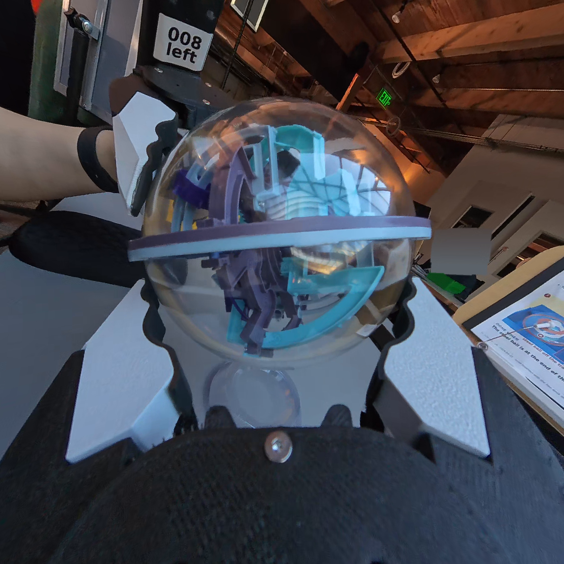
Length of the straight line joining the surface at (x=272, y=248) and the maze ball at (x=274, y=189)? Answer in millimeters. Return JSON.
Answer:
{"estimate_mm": 25}
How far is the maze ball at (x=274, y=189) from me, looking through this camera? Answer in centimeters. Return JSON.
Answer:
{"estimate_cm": 9.2}
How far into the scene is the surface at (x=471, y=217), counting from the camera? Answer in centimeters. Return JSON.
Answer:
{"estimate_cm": 425.0}
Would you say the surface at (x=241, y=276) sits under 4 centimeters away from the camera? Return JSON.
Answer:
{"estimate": false}
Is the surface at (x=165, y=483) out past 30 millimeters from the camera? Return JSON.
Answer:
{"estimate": true}
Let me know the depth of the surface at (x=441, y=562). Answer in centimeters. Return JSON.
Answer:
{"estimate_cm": 3.7}
